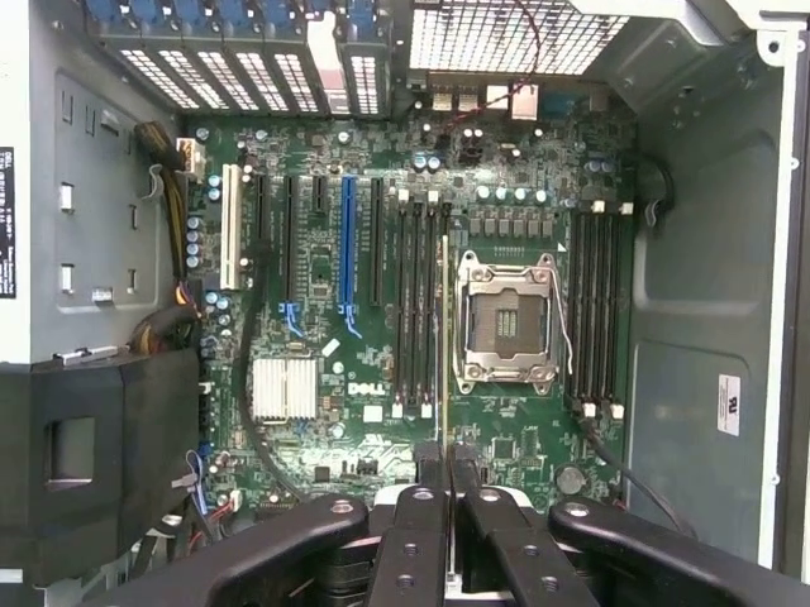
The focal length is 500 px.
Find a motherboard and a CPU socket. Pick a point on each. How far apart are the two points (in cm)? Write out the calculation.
Motherboard: pixel (485, 220), depth ~ 35.5 cm
CPU socket: pixel (504, 328), depth ~ 35.9 cm
Offset across the image ~ 7.8 cm
Depth offset = 35.9 - 35.5 = 0.4 cm
Straight-line distance = sqrt(offset across the image**2 + depth offset**2) = sqrt(7.8**2 + 0.4**2) = 7.8 cm
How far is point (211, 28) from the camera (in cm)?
24.2
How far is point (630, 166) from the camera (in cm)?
36.0
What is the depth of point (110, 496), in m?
0.240
